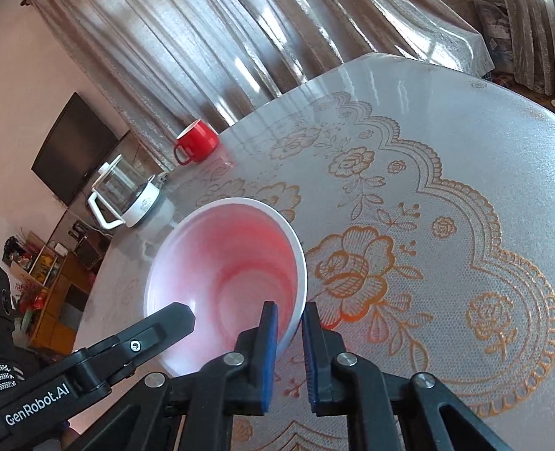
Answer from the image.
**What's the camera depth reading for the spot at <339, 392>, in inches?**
About 2.6 in

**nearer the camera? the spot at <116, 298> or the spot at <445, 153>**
The spot at <445, 153>

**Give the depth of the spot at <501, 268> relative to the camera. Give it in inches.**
About 4.8 in

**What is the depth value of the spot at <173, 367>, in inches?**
About 5.1 in

